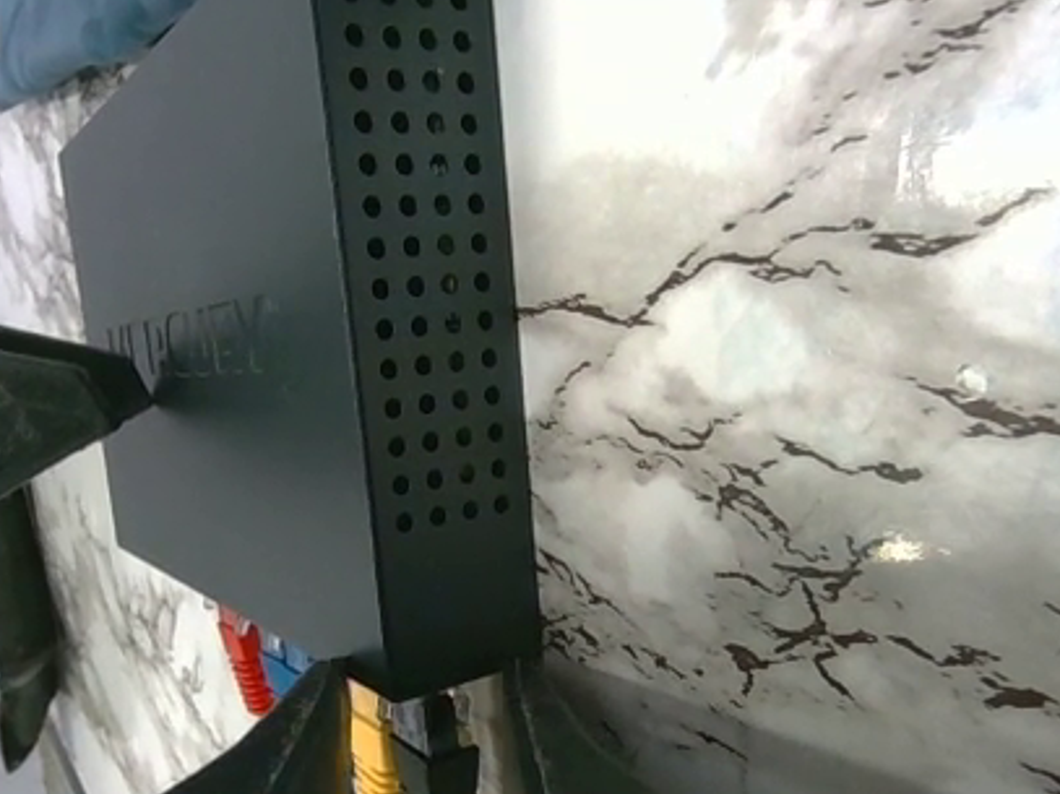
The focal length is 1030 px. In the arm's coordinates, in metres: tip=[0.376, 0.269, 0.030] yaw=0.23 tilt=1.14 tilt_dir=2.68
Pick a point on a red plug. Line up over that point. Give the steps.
Red plug: pixel (248, 665)
Where the gripper would land: (426, 682)
Offset right in the picture: about -0.084 m
Offset up in the picture: about -0.025 m
Picture right, in the arm's axes = (cos(yaw), sin(yaw)) = (cos(0.23), sin(0.23)) = (0.974, 0.228)
Picture up, in the arm's axes = (-sin(yaw), cos(yaw)) = (-0.228, 0.974)
Move = offset right * picture right + offset up * picture up = -0.084 * (0.974, 0.228) + (-0.025) * (-0.228, 0.974) = (-0.076, -0.044) m
Goal = tip + move = (0.376, 0.269) + (-0.076, -0.044) = (0.300, 0.225) m
Length of the move = sqrt((-0.076)^2 + (-0.044)^2) = 0.088 m
Lined up already (within 0.02 m)? 0.088 >= 0.02, so no
